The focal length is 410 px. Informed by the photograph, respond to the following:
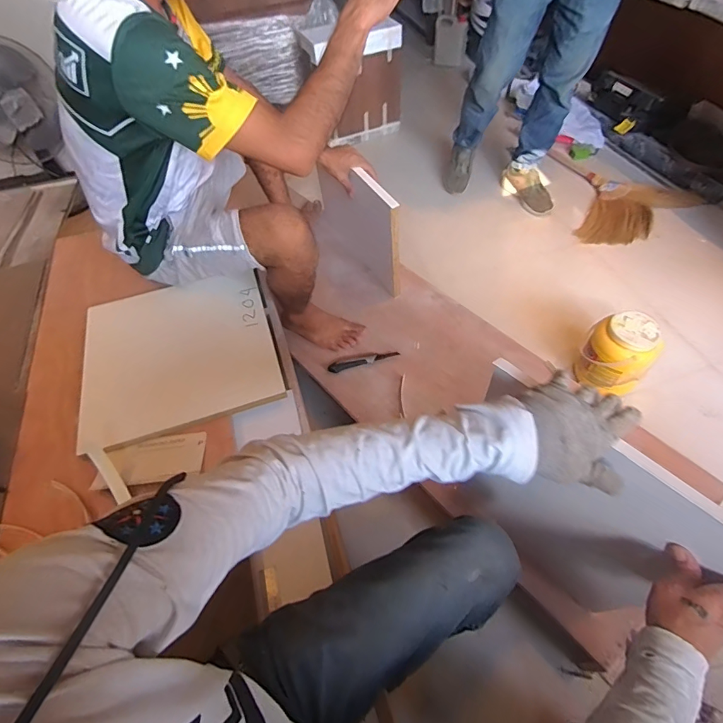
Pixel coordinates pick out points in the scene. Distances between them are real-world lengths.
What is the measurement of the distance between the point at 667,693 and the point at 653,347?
84.1cm

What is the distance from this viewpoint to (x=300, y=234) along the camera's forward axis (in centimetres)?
77.7

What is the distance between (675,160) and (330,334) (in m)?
1.611

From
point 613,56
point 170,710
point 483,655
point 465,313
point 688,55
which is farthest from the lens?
point 613,56

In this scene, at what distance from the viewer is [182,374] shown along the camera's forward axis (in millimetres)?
883

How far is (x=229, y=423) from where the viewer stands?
0.816 metres

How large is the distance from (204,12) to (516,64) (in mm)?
1343

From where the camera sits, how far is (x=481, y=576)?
52.2cm

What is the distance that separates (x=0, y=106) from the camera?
4.947 ft

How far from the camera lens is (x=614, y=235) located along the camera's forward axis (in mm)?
1542

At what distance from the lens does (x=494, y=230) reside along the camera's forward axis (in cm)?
162.6

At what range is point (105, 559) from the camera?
229 mm

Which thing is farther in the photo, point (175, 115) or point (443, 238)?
point (443, 238)

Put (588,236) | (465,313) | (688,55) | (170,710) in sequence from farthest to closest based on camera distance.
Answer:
(688,55) → (588,236) → (465,313) → (170,710)

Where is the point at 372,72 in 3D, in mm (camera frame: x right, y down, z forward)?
(49, -1287, 1839)

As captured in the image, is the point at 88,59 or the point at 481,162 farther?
the point at 481,162

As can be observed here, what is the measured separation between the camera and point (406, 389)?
1.072m

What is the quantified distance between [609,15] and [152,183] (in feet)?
4.517

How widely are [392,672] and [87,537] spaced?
1.319 feet

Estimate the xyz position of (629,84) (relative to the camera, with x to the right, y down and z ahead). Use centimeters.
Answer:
(117.0, -120.8, 180.1)

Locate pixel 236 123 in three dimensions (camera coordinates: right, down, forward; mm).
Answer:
(-202, -384, 668)

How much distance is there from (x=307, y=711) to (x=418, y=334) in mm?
903

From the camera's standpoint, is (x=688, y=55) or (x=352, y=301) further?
(x=688, y=55)
